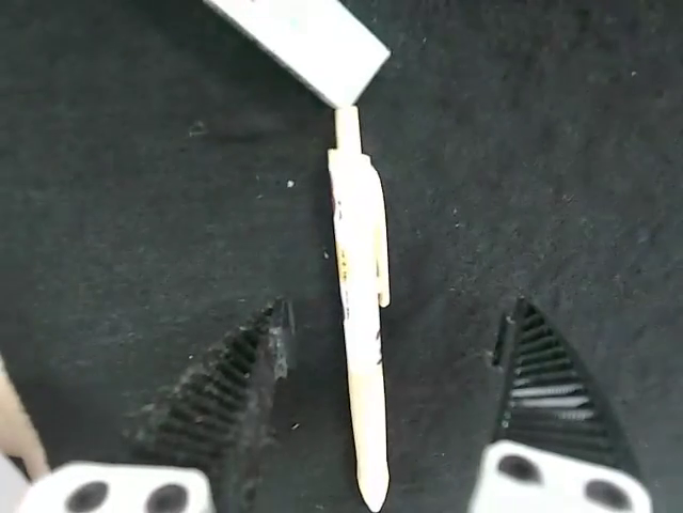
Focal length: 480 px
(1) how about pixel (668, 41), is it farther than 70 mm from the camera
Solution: Yes
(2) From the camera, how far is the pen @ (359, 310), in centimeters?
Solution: 13.6
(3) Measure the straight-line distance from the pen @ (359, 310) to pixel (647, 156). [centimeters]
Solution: 10.5
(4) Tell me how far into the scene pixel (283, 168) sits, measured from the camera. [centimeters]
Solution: 12.8
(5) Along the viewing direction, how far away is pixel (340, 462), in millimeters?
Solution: 174
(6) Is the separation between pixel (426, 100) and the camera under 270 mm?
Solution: Yes
